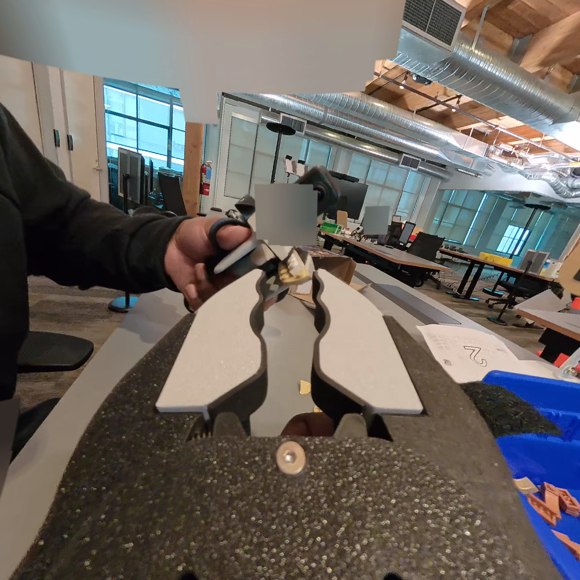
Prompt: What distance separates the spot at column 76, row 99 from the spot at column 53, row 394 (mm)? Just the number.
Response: 3446

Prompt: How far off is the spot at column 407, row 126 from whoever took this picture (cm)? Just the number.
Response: 474.9

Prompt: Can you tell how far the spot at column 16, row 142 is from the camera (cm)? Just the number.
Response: 25.4

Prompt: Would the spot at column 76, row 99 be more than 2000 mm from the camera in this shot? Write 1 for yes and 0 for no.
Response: 1

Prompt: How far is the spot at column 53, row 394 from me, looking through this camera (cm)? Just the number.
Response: 101.0

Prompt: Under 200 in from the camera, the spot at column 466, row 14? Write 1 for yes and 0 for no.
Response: 1

